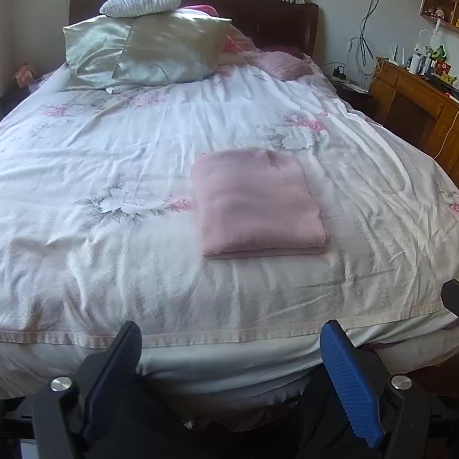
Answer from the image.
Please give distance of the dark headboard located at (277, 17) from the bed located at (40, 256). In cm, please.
around 218.7 cm

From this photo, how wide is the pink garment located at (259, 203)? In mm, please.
around 222 mm

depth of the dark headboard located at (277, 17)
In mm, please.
around 1638 mm

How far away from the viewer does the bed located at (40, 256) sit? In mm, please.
around 421 mm

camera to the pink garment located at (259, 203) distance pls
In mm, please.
around 508 mm

